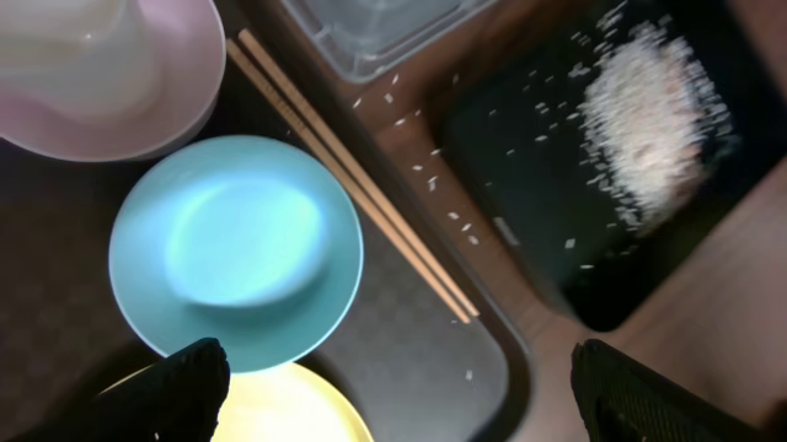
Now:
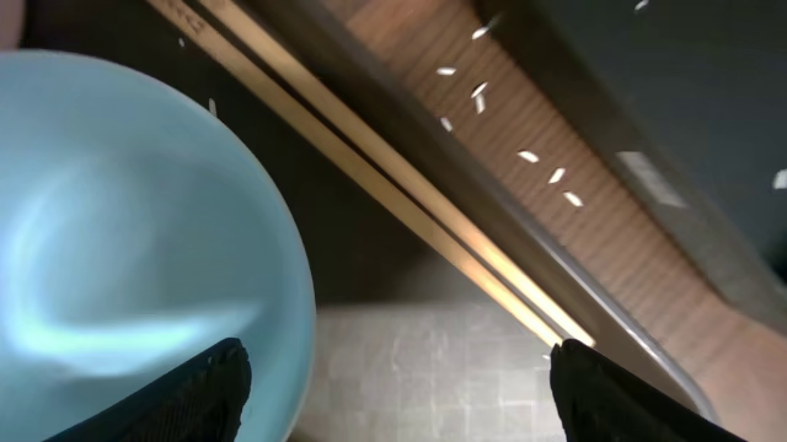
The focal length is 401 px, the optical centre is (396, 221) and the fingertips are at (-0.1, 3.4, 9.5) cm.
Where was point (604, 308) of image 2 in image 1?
[485, 298]
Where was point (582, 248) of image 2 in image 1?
[476, 266]
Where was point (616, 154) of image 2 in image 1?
[493, 218]
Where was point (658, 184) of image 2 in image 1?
[510, 233]
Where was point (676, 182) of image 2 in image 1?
[517, 233]
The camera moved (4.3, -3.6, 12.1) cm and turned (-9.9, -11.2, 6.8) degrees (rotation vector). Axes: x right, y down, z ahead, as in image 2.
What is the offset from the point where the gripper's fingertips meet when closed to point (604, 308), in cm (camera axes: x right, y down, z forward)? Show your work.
In image 1: (485, 298)
Lens distortion: small
With the camera's turn undone = (485, 298) rotated by (9.9, 11.2, -6.8) degrees = (575, 214)
Parallax in y = 214 - 308 = -94 px
Pixels from centre = 214 - 221 = -7 px
Depth = (focal length * move down - pixels from centre * move ahead) / parallax = (401 * (-3.6) - (-7) * 12.1) / (-94) = (-1443.6 - (-84.7)) / (-94) = -1358.9 / (-94) = 14.5 cm
Right of the camera = (x - centre x) * depth / focal length = (604 - 396) * 14.5 / 401 = 7.5 cm
Down from the camera = (y - centre y) * depth / focal length = (308 - 221) * 14.5 / 401 = 3.1 cm
From the fingertips = (right, down, depth) - fingertips = (7.5, 3.1, 14.5) - (-0.1, 3.4, 9.5) = (7.6, -0.3, 5.0) cm
Would the fingertips close on that exact spot? no
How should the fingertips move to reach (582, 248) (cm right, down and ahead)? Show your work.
In image 1: (476, 266)
Lens distortion: small
With the camera's turn undone = (476, 266) rotated by (9.9, 11.2, -6.8) degrees = (563, 182)
Parallax in y = 182 - 248 = -66 px
Pixels from centre = 182 - 221 = -39 px
Depth = (focal length * move down - pixels from centre * move ahead) / parallax = (401 * (-3.6) - (-39) * 12.1) / (-66) = (-1443.6 - (-471.9)) / (-66) = -971.7 / (-66) = 14.7 cm
Right of the camera = (x - centre x) * depth / focal length = (582 - 396) * 14.7 / 401 = 6.8 cm
Down from the camera = (y - centre y) * depth / focal length = (248 - 221) * 14.7 / 401 = 1.0 cm
From the fingertips = (right, down, depth) - fingertips = (6.8, 1.0, 14.7) - (-0.1, 3.4, 9.5) = (6.9, -2.4, 5.2) cm
Would the fingertips close on that exact spot? no
